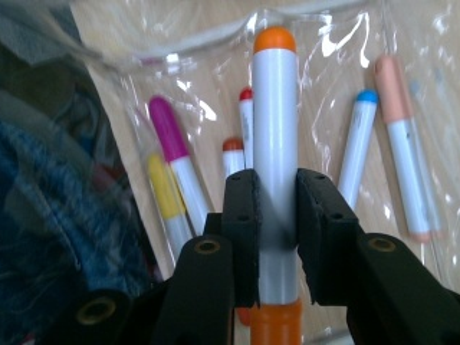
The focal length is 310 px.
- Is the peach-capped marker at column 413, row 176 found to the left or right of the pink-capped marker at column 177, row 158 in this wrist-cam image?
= right
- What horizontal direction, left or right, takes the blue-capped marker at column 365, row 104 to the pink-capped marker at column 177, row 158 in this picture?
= left
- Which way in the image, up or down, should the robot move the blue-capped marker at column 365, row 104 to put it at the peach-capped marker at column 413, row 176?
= down
